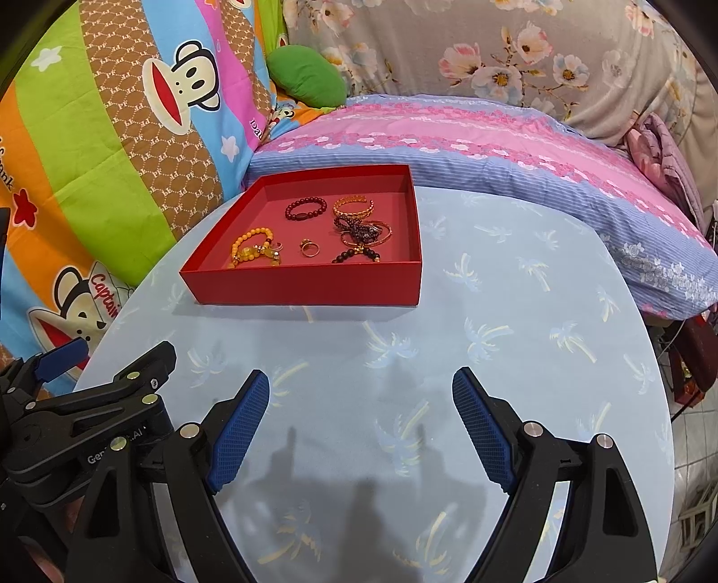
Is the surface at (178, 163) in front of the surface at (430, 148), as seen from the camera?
Yep.
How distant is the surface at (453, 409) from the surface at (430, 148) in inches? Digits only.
18.8
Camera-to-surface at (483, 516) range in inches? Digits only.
4.9
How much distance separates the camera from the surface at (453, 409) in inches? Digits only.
7.1
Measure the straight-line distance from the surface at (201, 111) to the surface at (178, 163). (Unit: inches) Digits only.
4.8
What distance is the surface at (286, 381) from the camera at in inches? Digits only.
8.3
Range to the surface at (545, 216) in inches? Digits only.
13.4
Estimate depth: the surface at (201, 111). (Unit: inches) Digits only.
14.5
